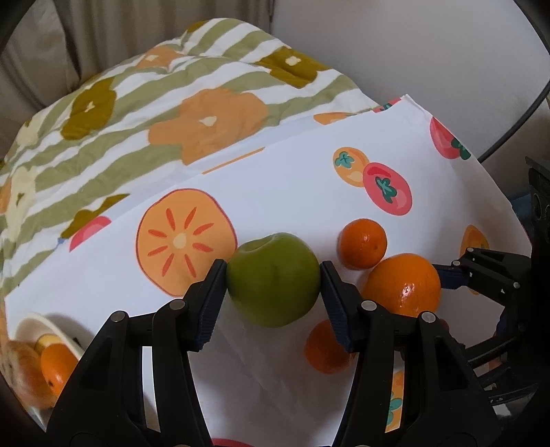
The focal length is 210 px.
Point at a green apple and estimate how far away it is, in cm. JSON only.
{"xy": [275, 279], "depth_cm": 9.3}
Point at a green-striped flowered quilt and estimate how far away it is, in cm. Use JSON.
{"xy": [172, 113], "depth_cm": 45.2}
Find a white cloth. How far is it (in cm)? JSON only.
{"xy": [292, 193], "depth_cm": 17.9}
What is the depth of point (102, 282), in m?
0.127
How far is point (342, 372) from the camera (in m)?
0.117
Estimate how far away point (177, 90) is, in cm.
46.6
